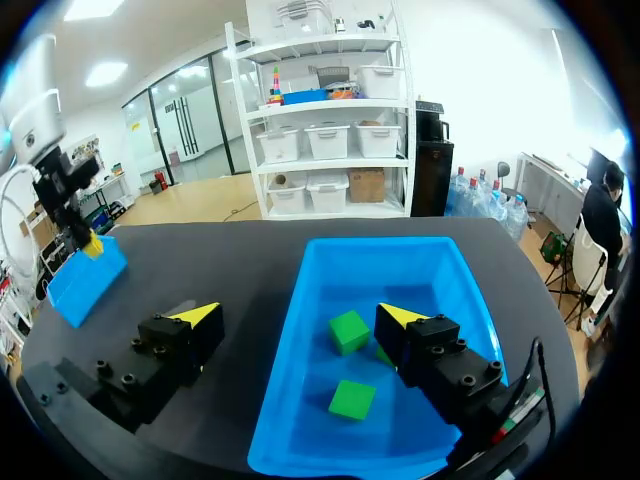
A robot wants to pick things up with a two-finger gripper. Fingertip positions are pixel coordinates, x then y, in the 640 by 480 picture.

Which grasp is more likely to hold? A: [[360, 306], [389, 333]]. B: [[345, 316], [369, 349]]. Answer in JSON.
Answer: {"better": "B", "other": "misses"}

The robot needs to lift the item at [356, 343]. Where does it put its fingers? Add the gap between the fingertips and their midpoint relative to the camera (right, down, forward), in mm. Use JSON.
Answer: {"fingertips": [[344, 309], [360, 365]], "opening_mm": 70, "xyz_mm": [46, 104, 193]}

